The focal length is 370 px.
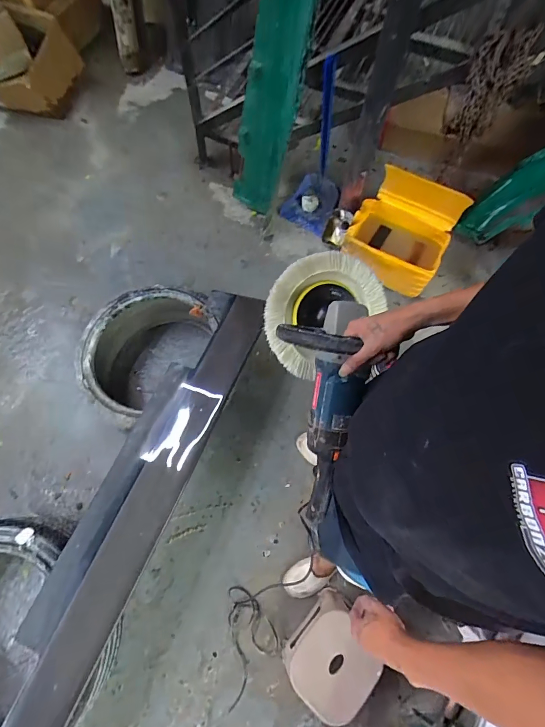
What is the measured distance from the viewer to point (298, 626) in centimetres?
125.3

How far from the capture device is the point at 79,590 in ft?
3.698

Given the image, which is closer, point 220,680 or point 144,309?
point 220,680

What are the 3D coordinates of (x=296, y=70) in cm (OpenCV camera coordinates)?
(7.5, -91.3, 116.0)

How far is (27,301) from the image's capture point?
176.8 centimetres

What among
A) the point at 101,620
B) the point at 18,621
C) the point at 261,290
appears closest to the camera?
the point at 101,620

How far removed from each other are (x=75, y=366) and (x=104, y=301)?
1.890ft

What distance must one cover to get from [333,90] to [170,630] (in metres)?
1.977

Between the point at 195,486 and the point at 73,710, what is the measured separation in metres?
0.670

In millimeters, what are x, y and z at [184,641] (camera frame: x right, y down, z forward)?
(-298, 941, 1262)

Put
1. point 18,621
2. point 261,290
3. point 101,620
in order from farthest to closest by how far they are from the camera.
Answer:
point 261,290, point 18,621, point 101,620

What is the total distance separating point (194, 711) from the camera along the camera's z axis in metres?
1.196

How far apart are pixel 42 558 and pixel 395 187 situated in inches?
69.44

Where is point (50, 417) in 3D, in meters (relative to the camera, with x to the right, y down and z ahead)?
(-0.931, 0.226, 1.559)

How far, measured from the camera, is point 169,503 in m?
1.344

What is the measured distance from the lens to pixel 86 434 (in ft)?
5.096

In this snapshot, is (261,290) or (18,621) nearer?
(18,621)

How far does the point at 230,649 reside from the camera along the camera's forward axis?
4.081 ft

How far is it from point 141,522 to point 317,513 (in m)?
0.844

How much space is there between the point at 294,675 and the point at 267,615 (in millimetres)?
216

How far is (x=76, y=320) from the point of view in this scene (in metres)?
1.734

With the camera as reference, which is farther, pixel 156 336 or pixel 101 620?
pixel 156 336

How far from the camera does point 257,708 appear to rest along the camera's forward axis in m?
1.200
